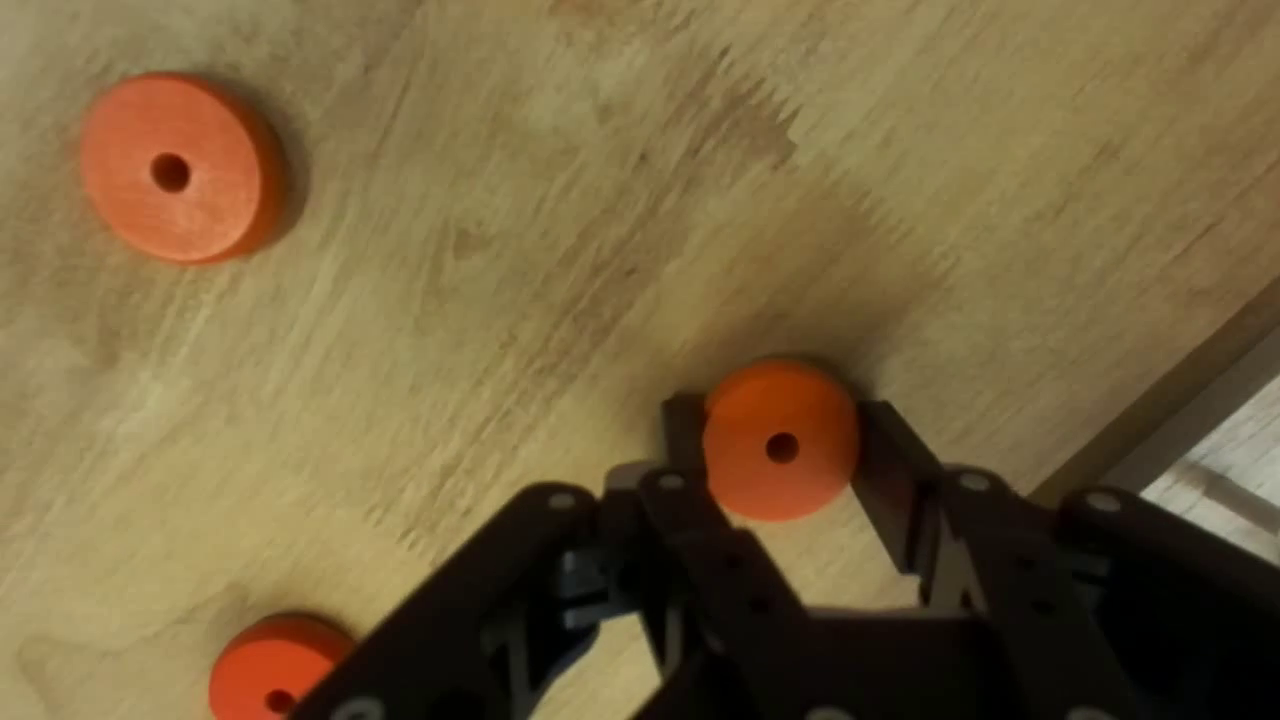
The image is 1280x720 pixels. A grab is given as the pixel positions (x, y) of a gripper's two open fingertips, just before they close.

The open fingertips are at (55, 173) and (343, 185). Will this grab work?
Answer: Yes

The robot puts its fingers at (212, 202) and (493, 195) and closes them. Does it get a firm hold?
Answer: No

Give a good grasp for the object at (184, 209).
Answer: [[167, 19], [227, 313]]

